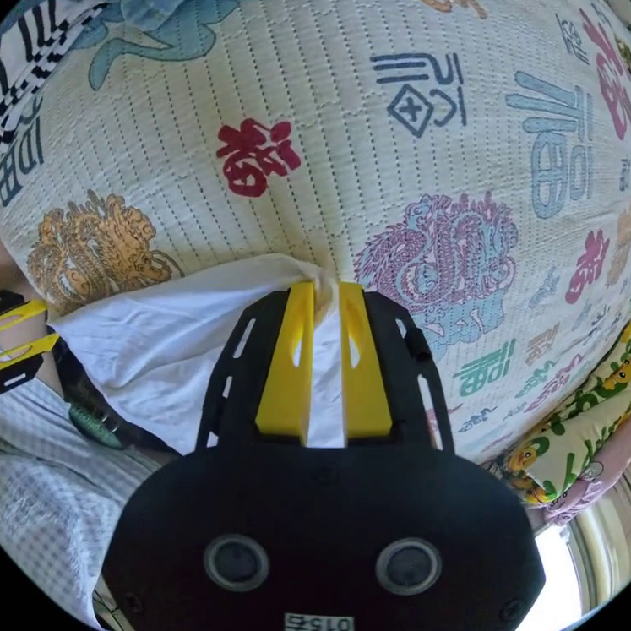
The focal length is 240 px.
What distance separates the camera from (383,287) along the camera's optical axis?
5.82 inches

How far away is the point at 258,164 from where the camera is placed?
0.099 m

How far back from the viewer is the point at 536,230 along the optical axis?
13.2 cm

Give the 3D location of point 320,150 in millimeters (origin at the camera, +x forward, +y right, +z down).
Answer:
(98, 2, -80)

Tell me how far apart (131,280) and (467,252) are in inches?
9.00

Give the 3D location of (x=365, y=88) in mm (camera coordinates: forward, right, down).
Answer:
(79, 23, -108)

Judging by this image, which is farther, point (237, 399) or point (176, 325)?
point (176, 325)

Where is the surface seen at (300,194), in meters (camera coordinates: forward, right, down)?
(0.110, -0.008, -0.061)

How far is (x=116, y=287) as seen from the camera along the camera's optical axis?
0.130m

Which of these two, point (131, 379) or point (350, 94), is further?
point (131, 379)

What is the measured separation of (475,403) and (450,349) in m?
0.158

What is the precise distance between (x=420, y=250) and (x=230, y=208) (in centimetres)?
11.4

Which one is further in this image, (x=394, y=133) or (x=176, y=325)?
(x=176, y=325)

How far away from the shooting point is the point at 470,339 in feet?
0.630

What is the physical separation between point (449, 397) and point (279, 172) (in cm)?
28.4

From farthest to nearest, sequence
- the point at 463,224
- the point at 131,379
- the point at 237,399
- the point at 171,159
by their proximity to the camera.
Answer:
1. the point at 131,379
2. the point at 463,224
3. the point at 171,159
4. the point at 237,399

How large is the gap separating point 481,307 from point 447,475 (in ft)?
0.570

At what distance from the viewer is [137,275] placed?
0.127 metres

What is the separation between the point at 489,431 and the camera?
375 millimetres

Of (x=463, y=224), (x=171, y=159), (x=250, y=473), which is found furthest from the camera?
(x=463, y=224)

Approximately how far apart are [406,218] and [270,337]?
3.92 inches

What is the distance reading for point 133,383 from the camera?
0.573 ft

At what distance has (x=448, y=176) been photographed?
108mm
